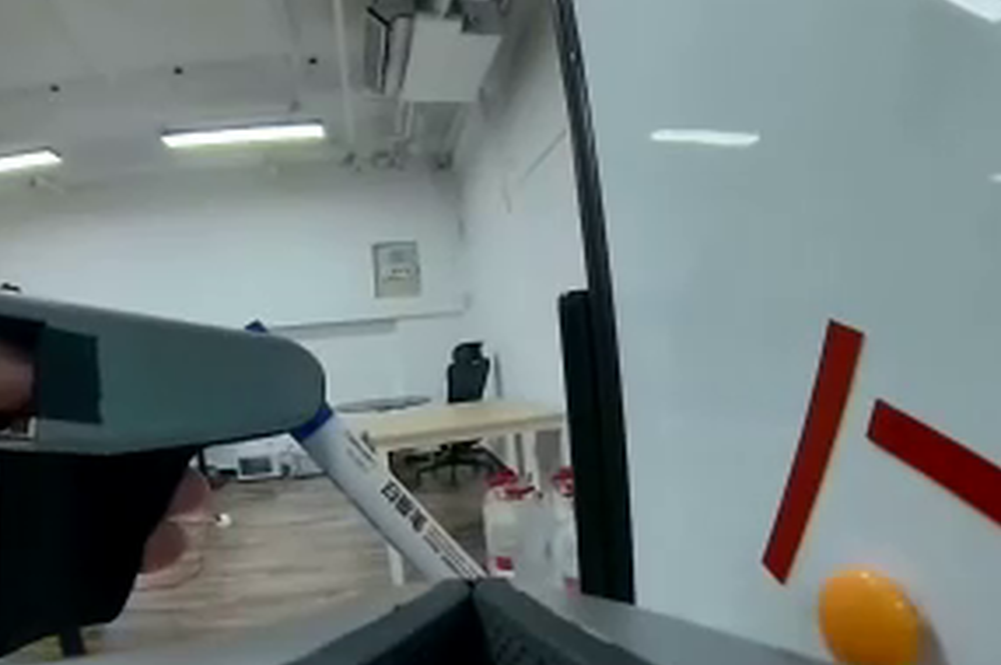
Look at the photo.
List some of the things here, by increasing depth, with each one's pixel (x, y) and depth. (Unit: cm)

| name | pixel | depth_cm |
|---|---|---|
| red tape strip | [841, 344] | 11.4 |
| plastic bottle | [509, 495] | 221.0 |
| black office chair | [467, 376] | 408.1 |
| framed picture | [397, 264] | 439.8 |

